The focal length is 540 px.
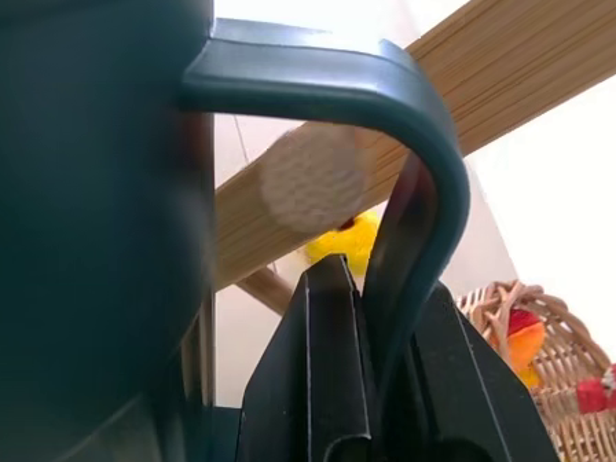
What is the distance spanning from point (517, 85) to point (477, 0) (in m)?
0.02

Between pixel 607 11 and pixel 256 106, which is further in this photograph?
pixel 607 11

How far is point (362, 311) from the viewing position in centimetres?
7.5

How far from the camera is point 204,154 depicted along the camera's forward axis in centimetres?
7.1

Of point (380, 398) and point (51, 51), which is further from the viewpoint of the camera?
point (380, 398)

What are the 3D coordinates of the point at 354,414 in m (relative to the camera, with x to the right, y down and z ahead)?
(0.005, 0.021, 0.061)

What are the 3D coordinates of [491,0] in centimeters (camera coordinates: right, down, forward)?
(3.2, -4.0, 9.6)

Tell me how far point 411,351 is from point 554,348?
34.7cm

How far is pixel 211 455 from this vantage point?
0.332ft

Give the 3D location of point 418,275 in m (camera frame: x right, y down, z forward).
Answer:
(0.013, 0.005, 0.064)

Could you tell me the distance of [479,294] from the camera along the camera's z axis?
0.35 meters

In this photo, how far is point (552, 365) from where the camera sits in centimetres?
37.2

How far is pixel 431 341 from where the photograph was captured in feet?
0.23

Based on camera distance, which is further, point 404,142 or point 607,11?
point 607,11

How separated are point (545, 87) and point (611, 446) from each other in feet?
1.06

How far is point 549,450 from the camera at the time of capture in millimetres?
60

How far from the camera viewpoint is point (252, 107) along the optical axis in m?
0.06

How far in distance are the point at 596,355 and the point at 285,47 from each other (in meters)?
0.37

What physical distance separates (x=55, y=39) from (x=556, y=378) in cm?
39.0

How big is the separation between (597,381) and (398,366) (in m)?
0.27

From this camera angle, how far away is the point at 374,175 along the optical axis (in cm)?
11.3
